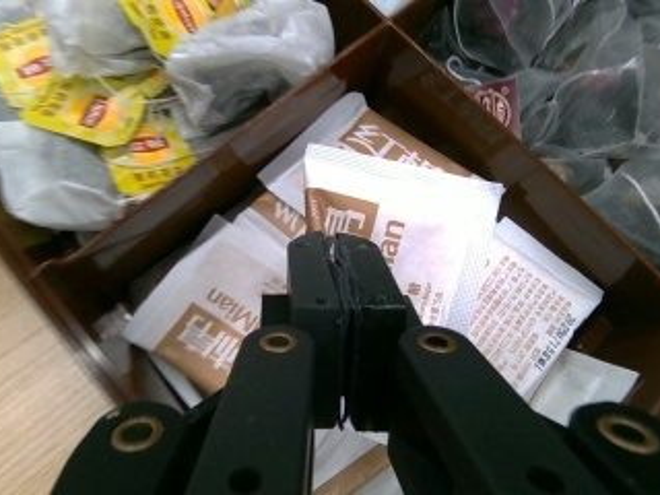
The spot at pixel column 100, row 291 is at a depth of 13.2 cm.
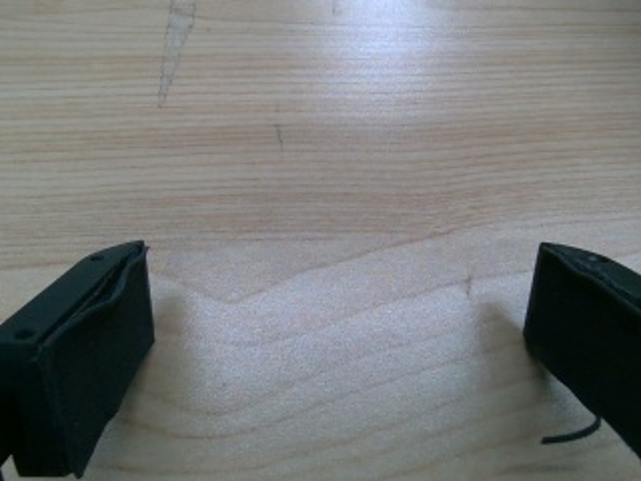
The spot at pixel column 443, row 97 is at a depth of 13.6 cm.
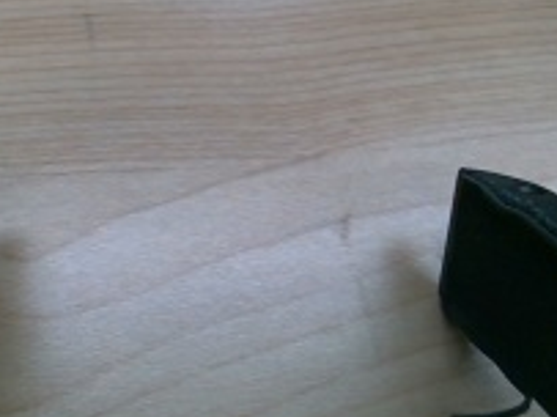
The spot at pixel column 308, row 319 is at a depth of 10.5 cm.
